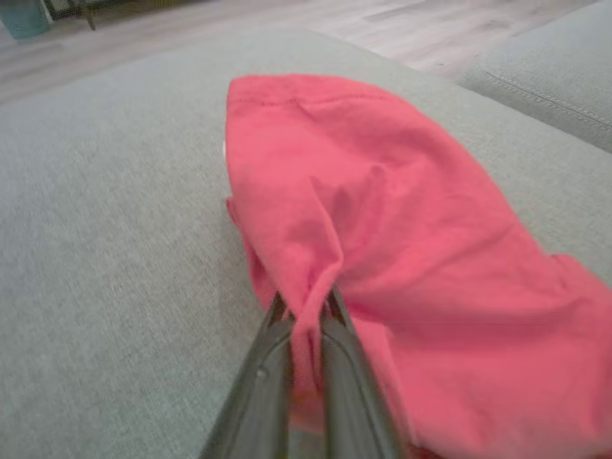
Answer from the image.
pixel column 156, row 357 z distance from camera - 14.2 cm.
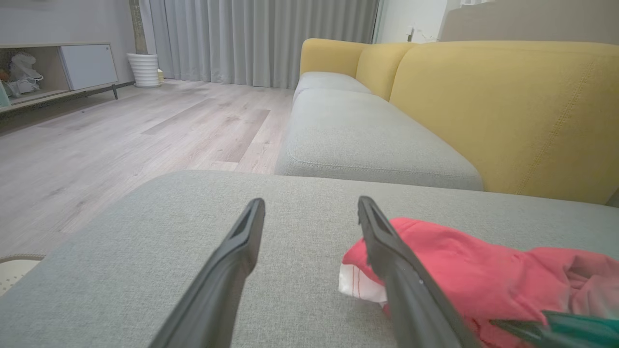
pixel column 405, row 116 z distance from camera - 104.1 cm.
